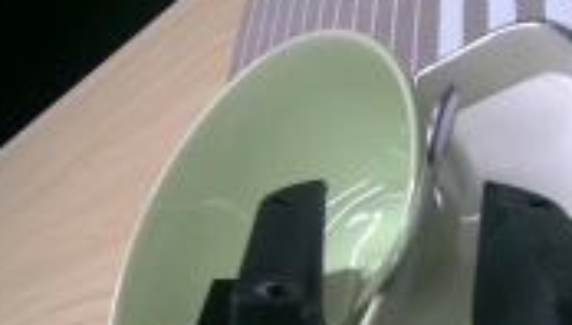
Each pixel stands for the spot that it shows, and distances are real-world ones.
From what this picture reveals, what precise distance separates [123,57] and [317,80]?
397 mm

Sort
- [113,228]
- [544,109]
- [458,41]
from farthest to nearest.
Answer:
[113,228] > [458,41] > [544,109]

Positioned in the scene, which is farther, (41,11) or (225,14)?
(41,11)

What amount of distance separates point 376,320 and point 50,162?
513 millimetres

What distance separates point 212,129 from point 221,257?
4.2 centimetres

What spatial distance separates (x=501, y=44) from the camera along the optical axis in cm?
21.7

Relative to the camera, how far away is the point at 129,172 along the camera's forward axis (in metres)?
0.459

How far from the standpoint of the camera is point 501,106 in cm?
22.7

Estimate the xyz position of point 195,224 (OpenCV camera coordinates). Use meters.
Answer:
(-0.029, 0.021, 0.236)

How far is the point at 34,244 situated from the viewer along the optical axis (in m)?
0.541

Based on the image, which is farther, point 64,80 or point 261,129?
point 64,80

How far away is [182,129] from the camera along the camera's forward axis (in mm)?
425

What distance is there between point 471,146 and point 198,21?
11.52 inches

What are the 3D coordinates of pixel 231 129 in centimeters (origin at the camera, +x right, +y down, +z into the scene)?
(-1.7, -1.0, 23.2)

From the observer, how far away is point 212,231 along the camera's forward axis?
0.237 m

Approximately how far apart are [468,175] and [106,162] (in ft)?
1.212

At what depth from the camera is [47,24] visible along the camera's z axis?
1561mm

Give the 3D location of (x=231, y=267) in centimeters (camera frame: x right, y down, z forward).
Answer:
(-1.8, 3.5, 23.6)

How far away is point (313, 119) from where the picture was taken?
0.222 metres

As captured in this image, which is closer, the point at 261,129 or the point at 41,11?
the point at 261,129

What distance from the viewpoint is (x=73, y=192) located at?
523 millimetres

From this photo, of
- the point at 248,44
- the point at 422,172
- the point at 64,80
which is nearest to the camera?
the point at 422,172

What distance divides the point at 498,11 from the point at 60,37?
1443mm
